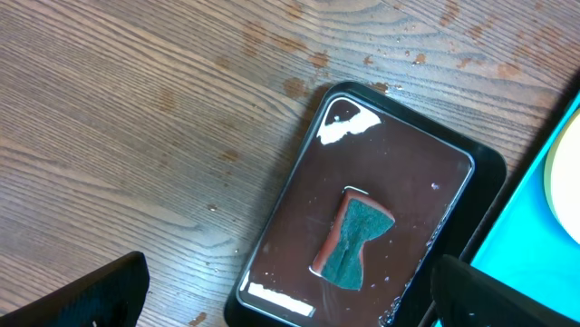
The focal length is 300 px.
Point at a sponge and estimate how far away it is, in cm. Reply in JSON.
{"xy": [363, 221], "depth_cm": 28.9}
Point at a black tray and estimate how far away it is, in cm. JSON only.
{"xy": [484, 184], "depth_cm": 28.9}
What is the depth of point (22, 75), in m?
0.29
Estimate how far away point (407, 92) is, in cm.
29.9
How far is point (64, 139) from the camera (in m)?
0.30
